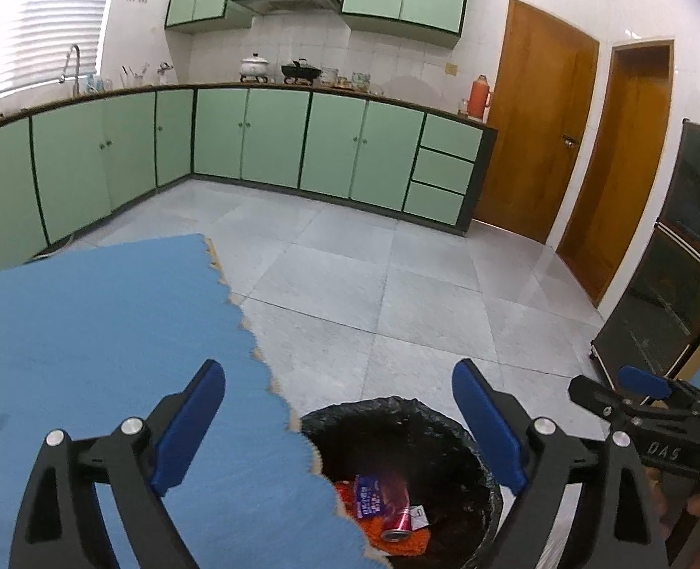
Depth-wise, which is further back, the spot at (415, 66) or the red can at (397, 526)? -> The spot at (415, 66) lies farther out.
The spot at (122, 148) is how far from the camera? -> That's 1.3 m.
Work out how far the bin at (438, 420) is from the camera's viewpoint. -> Looks like 0.5 m.
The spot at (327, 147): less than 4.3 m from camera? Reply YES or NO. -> YES
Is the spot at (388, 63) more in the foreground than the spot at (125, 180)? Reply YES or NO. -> NO
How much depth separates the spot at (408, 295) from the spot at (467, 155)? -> That's about 0.4 m.
